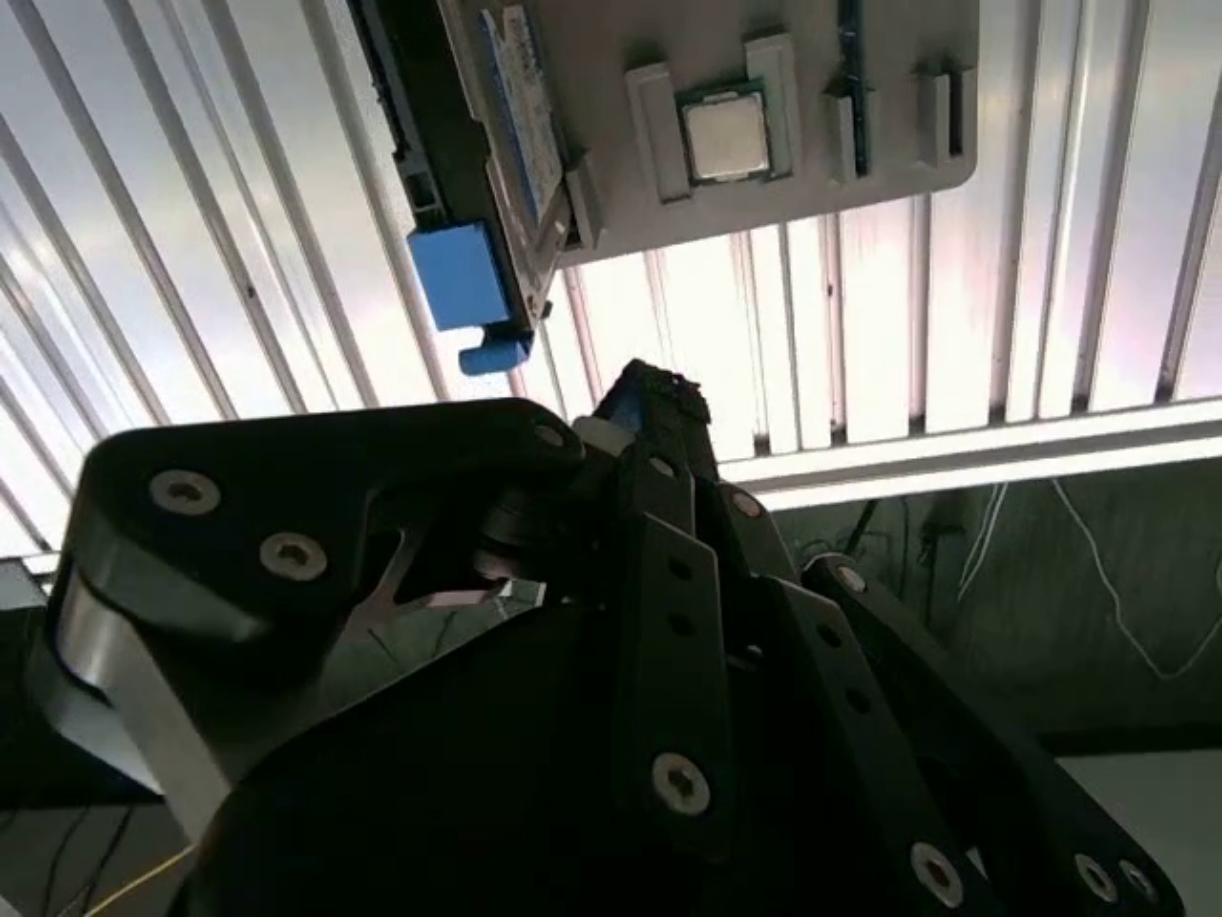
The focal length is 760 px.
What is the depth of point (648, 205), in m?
0.33
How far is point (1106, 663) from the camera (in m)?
1.59
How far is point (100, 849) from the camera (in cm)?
197.1
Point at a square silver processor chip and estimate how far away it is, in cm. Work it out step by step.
Location: (728, 132)
Edge pixels: (721, 95), (732, 180)
Size in pixels = √((732 - 721)² + (180 - 95)²) = 86 px
Actual size ≈ 3.3 cm
Depth = focal length × actual size / size in pixels = 760 × 3.3 / 86 = 29.2 cm
